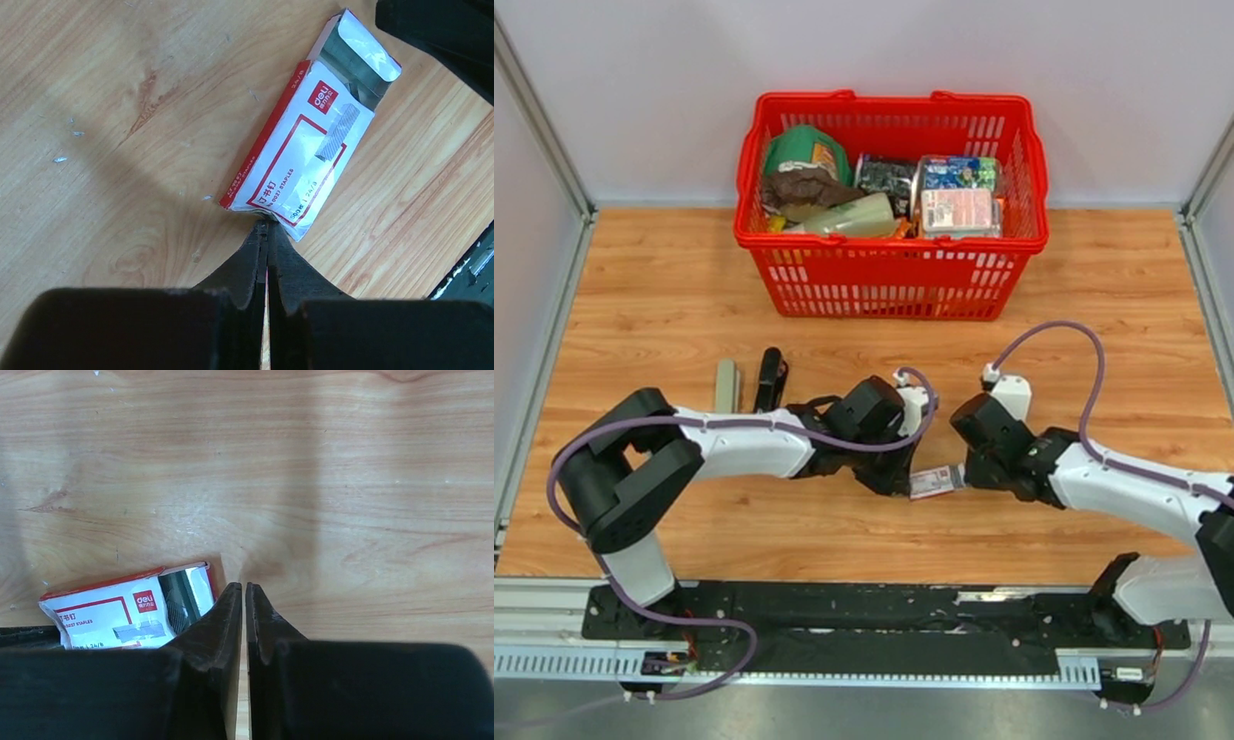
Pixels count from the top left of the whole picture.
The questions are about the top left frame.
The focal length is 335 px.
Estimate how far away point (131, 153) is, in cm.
12.3
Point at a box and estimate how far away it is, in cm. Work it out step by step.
Location: (307, 146)
Opposite edges: (264, 213), (370, 33)
Apparent size = sqrt((370 - 264)^2 + (213 - 33)^2) = 209 px
True size ≈ 8.4 cm
Distance = focal length * true size / apparent size = 335 * 8.4 / 209 = 13.5 cm
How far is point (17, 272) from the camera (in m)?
0.120
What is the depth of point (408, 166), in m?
0.177
